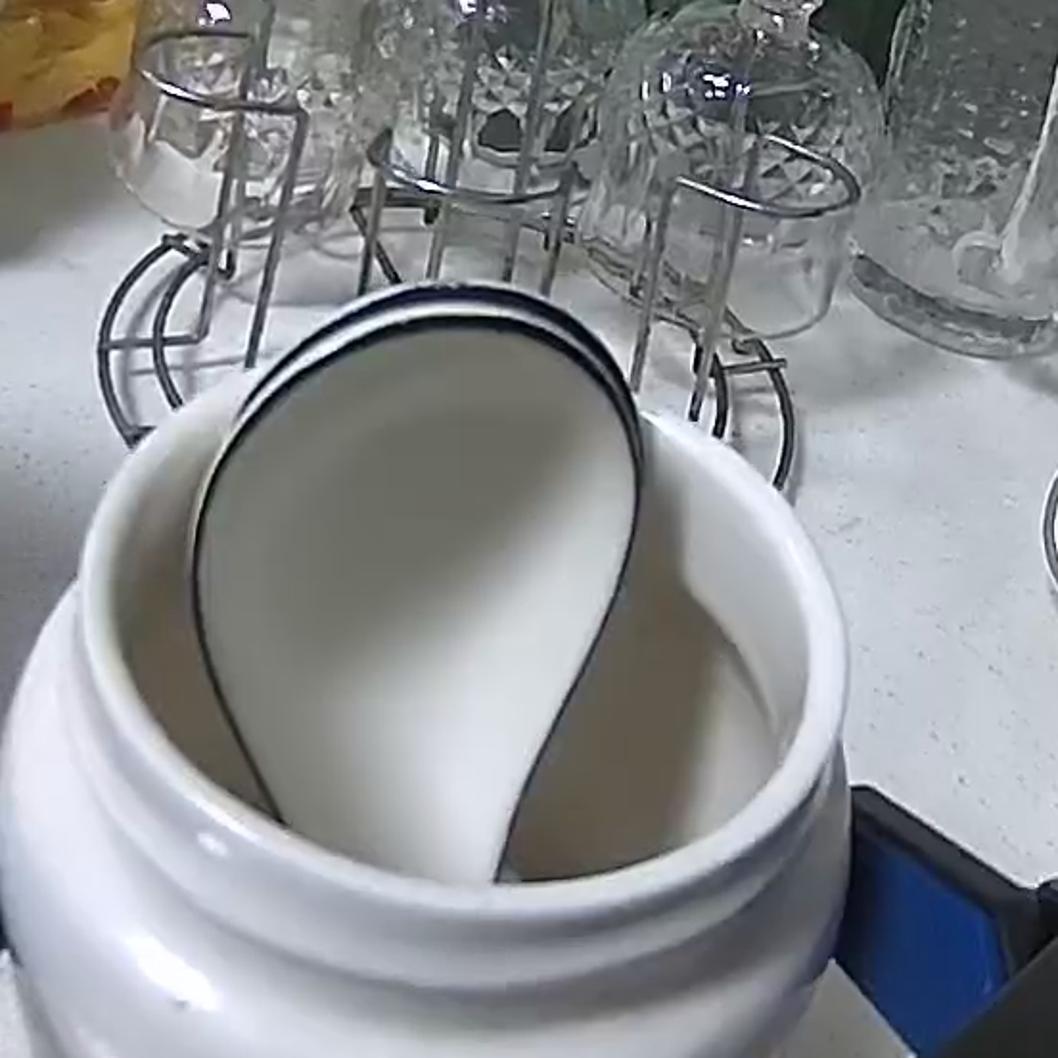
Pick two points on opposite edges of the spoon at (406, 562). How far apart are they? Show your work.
Actual size ≈ 3.7 cm
Edges: (208, 479), (596, 642)
Apparent size = √((596 - 208)² + (642 - 479)²) = 421 px
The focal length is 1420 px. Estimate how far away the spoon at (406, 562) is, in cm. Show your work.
Depth = focal length · actual size / apparent size = 1420 · 3.7 / 421 = 12.5 cm
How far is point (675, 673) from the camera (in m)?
0.128
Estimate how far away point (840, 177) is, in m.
0.308
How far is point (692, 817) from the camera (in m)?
0.126
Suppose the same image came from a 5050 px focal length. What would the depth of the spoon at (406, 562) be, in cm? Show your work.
Depth = focal length · actual size / apparent size = 5050 · 3.7 / 421 = 44.4 cm
